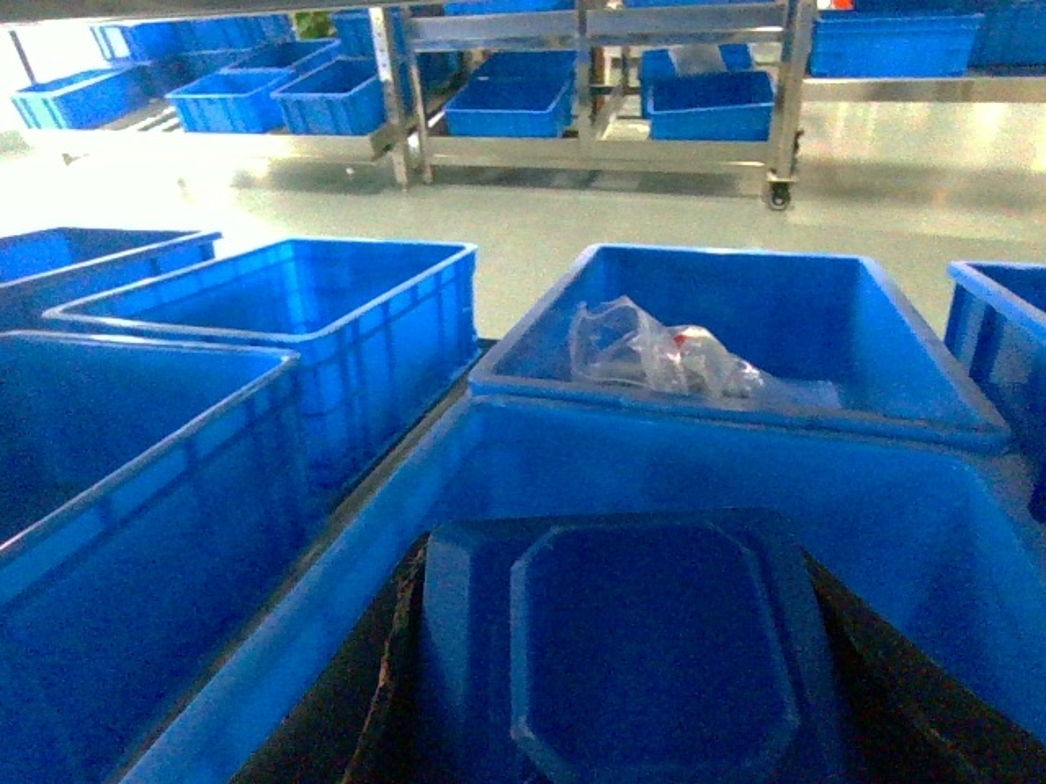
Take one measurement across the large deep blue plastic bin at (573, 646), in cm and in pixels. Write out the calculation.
Actual size ≈ 4.2 cm
Edges: (422, 646), (827, 646)
Size in pixels = 827 - 422 = 405 px
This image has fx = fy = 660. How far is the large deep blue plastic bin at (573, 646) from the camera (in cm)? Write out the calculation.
Distance = focal length · actual size / size in pixels = 660 · 4.2 / 405 = 6.8 cm
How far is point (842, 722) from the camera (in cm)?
6.6
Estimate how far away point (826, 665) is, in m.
0.067
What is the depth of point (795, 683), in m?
0.070
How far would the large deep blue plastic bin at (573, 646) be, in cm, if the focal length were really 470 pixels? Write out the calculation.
Distance = focal length · actual size / size in pixels = 470 · 4.2 / 405 = 4.9 cm
